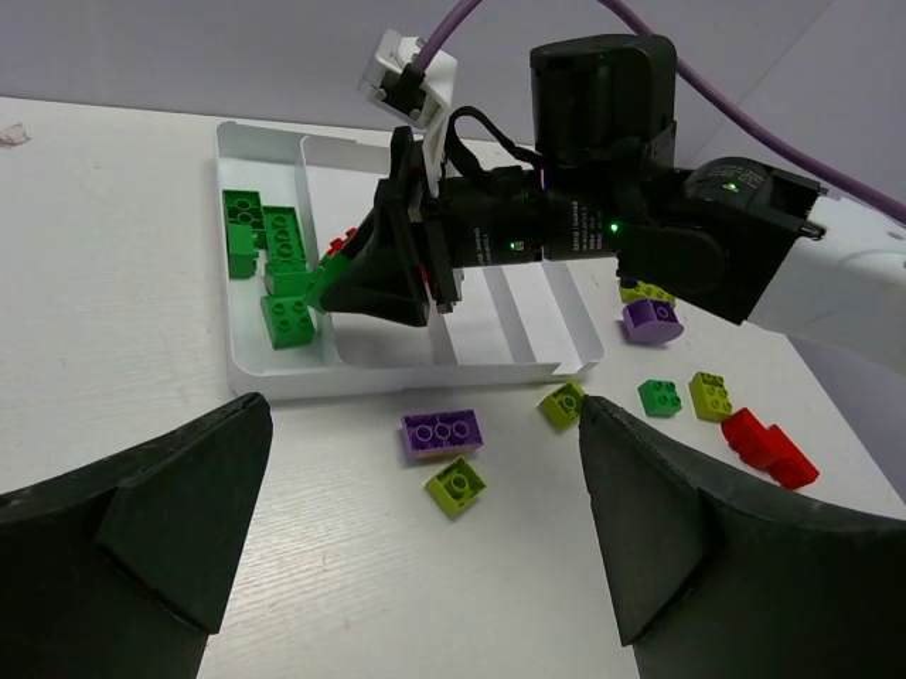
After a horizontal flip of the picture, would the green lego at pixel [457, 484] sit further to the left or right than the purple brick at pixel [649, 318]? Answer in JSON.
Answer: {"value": "right"}
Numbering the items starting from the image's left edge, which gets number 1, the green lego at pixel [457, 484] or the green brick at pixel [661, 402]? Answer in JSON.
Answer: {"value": "the green lego"}
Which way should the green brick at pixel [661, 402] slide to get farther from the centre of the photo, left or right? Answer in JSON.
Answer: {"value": "right"}
